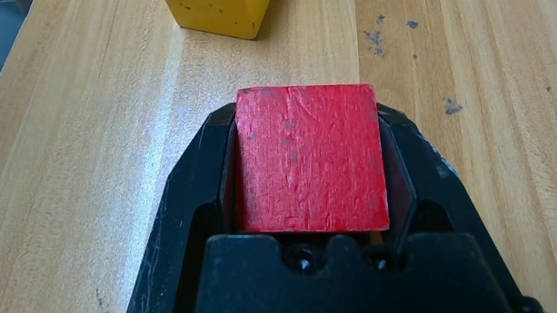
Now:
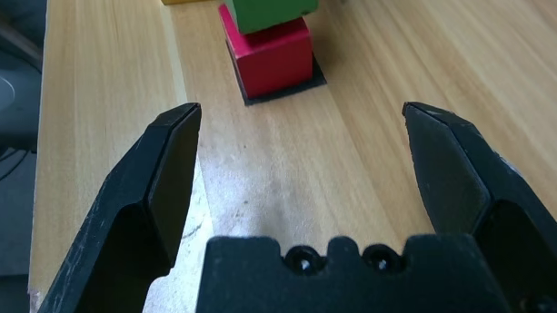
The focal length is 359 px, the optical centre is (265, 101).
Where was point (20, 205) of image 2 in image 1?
hidden
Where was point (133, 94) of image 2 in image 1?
[84, 162]
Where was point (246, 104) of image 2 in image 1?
hidden
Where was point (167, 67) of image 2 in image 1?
[144, 133]
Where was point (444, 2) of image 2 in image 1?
out of view
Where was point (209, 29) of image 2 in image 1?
[222, 89]
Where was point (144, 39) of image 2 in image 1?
[132, 74]
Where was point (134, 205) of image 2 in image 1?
on the gripper
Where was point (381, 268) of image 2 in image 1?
on the gripper
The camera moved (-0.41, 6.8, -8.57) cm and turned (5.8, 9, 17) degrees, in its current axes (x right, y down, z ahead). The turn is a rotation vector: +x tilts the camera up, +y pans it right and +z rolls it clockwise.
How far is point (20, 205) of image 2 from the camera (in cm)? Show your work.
Match in image 1: hidden, so can't triangulate
Depth: about 107.4 cm
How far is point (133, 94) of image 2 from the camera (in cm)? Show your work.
Match in image 1: (84, 162)
Lens distortion: small
Corrected for the turn = (84, 162) rotated by (-5.8, -9, -17) degrees = (36, 274)
Disparity in y = 274 - 94 = 180 px
Pixels from centre = 274 - 101 = 173 px
Depth = (focal length * move down - pixels from centre * move ahead) / disparity = (359 * 6.8 - 173 * (-8.57)) / 180 = (2441.2 - (-1482.61)) / 180 = 3923.81 / 180 = 21.8 cm
